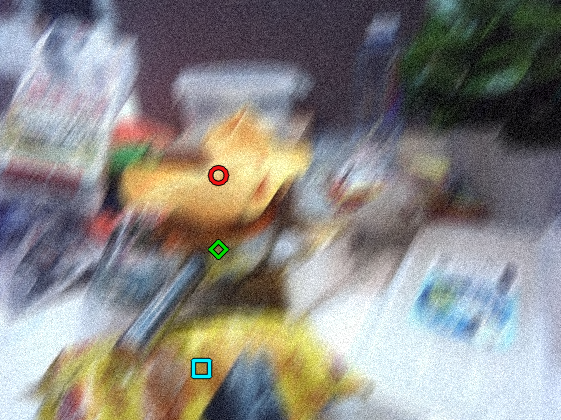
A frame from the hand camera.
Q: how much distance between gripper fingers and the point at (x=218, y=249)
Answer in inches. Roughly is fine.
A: About 8 in
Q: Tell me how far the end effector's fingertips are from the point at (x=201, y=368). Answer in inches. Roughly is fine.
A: About 6 in
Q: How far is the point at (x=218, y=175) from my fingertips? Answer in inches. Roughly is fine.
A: About 12 in
